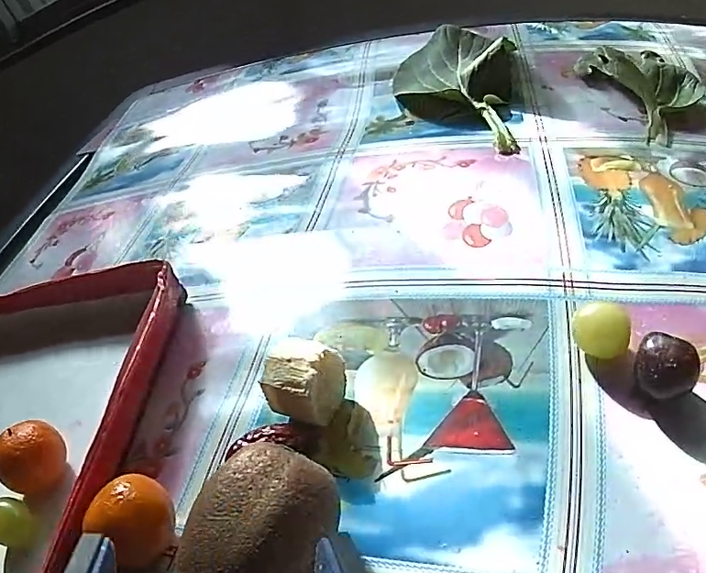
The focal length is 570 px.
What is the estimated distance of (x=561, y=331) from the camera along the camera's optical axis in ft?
0.76

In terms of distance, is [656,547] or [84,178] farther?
[84,178]

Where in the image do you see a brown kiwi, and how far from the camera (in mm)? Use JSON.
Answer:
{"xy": [256, 534], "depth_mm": 151}

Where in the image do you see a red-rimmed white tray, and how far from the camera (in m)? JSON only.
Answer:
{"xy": [127, 391], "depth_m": 0.228}

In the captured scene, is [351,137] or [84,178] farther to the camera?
[84,178]

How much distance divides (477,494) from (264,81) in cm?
45.8

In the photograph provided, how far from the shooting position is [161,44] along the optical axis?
1.24m

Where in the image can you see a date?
(271, 437)

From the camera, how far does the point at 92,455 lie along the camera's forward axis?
196 mm

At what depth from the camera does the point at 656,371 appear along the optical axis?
0.606 ft

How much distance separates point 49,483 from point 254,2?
1206 millimetres

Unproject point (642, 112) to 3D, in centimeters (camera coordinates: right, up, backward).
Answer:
(21.6, 13.5, -36.3)

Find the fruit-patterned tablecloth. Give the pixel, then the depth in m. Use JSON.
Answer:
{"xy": [678, 538], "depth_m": 0.153}

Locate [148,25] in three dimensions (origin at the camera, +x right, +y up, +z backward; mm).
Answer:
(-445, 660, -1213)

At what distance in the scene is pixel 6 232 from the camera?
1.580 feet

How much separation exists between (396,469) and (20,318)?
27.2 centimetres

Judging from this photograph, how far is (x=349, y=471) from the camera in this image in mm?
202

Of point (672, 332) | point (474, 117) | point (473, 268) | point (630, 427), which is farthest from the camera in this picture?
point (474, 117)

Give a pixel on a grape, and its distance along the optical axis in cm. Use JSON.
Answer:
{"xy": [601, 329], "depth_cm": 20.5}

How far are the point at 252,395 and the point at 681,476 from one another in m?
0.18

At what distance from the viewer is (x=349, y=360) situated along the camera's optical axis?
9.63 inches

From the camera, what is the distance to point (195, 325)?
0.29 meters

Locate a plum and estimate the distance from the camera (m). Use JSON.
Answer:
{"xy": [666, 366], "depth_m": 0.183}
